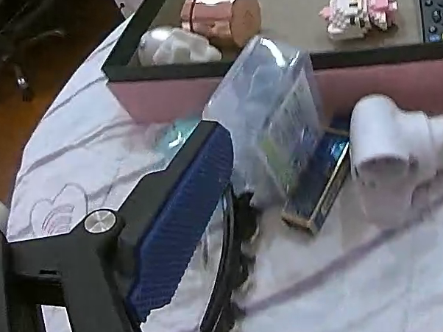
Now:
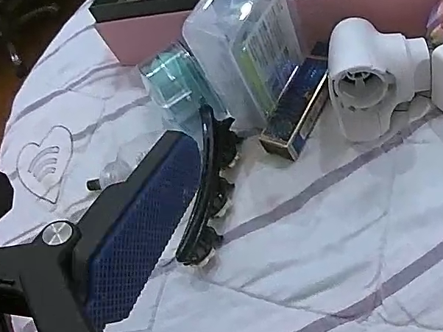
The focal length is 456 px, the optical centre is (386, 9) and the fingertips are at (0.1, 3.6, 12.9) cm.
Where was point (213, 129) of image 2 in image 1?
[233, 204]
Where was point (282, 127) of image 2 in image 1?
[303, 204]
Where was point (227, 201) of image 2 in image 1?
[248, 275]
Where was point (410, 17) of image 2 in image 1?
[431, 93]
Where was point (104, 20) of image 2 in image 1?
[116, 80]
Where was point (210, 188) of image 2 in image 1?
[231, 260]
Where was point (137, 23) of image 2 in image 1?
[150, 87]
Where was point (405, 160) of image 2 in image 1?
[427, 241]
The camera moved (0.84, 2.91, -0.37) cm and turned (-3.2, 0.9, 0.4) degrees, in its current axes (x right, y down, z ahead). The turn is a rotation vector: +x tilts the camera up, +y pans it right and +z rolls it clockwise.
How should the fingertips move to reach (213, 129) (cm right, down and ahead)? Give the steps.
Match in image 1: (233, 204)
Lens distortion: too large to triangulate
Depth by eye ≈ 23.0 cm
Right of the camera ≈ -9.5 cm
Down from the camera ≈ 6.6 cm
Offset = (right, down, depth) - fingertips = (-9.5, 6.6, 23.0) - (0.1, 3.6, 12.9) = (-9.6, 3.0, 10.1) cm
Between the fingers? no
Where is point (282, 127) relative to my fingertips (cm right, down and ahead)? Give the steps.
Match in image 1: (303, 204)
Lens distortion: too large to triangulate
Depth by eye ≈ 23.4 cm
Right of the camera ≈ -5.6 cm
Down from the camera ≈ 6.3 cm
Offset = (right, down, depth) - fingertips = (-5.6, 6.3, 23.4) - (0.1, 3.6, 12.9) = (-5.7, 2.7, 10.5) cm
Between the fingers? no
